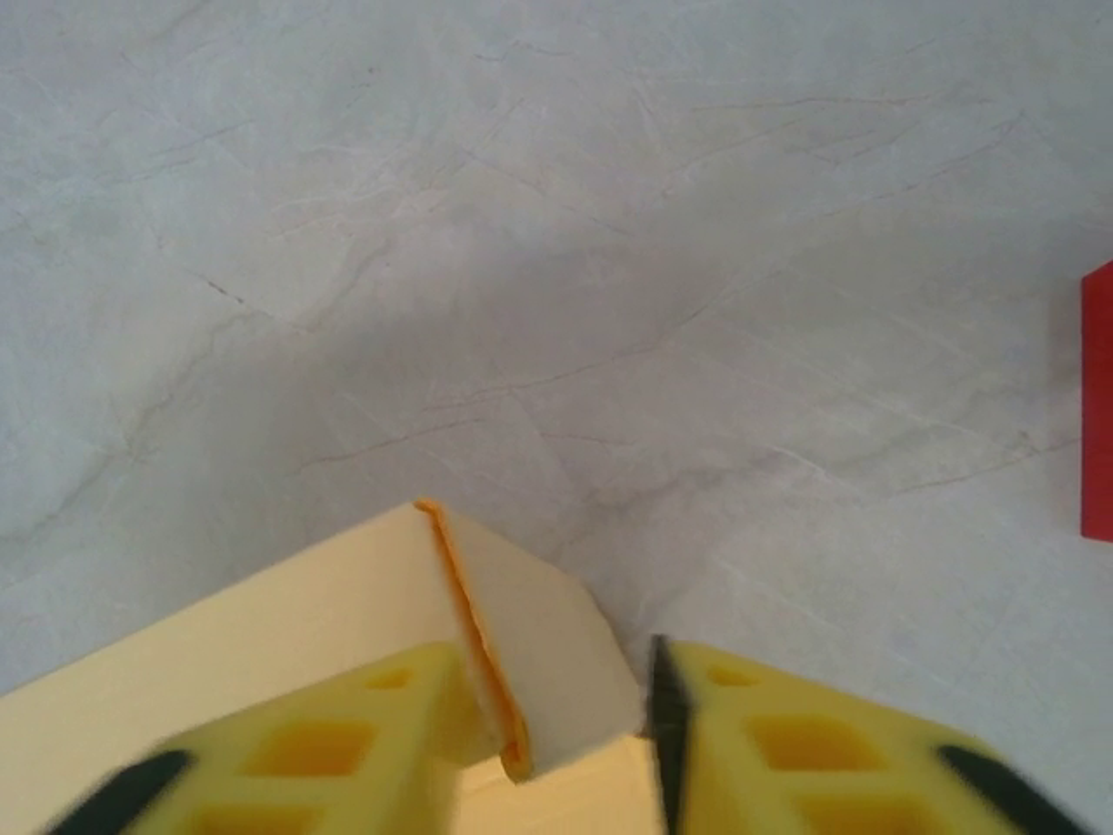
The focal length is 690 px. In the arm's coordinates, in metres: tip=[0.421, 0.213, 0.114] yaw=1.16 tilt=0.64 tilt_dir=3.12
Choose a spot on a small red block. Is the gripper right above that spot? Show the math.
Small red block: at (1099, 282)
Going straight down, the gripper lands at: (658, 590)
Gap right in the picture ≈ 0.108 m
Gap up in the picture ≈ 0.073 m
Picture right, in the arm's axes = (cos(yaw), sin(yaw)) = (cos(1.16), sin(1.16)) = (0.399, 0.917)
Picture up, in the arm's axes = (-sin(yaw), cos(yaw)) = (-0.917, 0.399)
Move = gap right * picture right + gap up * picture up = 0.108 * (0.399, 0.917) + 0.073 * (-0.917, 0.399) = (-0.024, 0.128) m
Target = tip + move = (0.421, 0.213) + (-0.024, 0.128) = (0.397, 0.341) m
Length of the move = sqrt((-0.024)^2 + 0.128^2) = 0.130 m
Lined up (within 0.02 m)? 0.130 >= 0.02, so no
